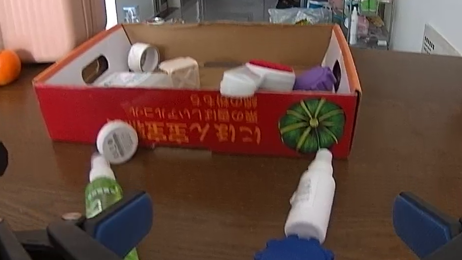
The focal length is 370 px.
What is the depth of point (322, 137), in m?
0.34
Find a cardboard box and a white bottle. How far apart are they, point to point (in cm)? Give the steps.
Cardboard box: pixel (290, 124), depth ≈ 33.1 cm
White bottle: pixel (312, 200), depth ≈ 26.2 cm
Gap in the image plane ≈ 5.4 cm
Depth gap = 33.1 - 26.2 = 6.9 cm
Straight-line distance = sqrt(gap in the image plane^2 + depth gap^2) = sqrt(5.4^2 + 6.9^2) = 8.8 cm
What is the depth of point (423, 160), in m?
0.35
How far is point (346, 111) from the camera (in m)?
0.32
